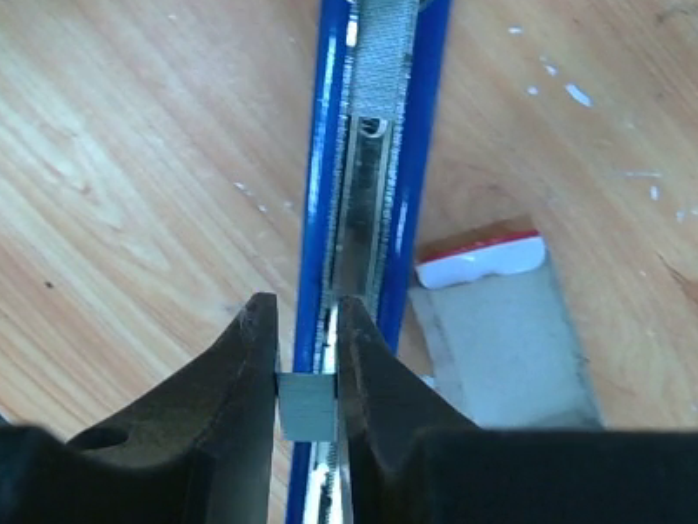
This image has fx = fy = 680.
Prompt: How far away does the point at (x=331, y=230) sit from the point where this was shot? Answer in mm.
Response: about 188 millimetres

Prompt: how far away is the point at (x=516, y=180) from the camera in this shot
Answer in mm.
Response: about 205 millimetres

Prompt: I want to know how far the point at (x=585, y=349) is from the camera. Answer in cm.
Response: about 21.9 centimetres

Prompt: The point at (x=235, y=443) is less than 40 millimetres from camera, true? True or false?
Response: false

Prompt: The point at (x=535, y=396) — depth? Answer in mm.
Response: about 222 millimetres

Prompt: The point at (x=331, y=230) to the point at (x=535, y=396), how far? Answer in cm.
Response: about 9.0 centimetres

